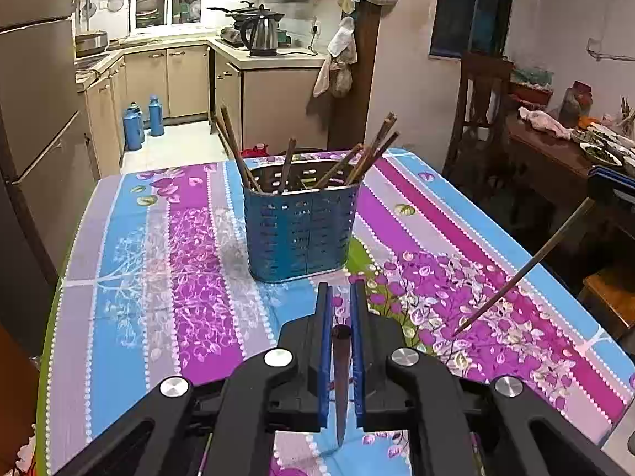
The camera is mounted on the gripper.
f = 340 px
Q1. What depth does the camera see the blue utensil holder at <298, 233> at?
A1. 42.5 centimetres

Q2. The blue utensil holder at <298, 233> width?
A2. 14.2 centimetres

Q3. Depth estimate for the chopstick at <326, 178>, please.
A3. 42.1 centimetres

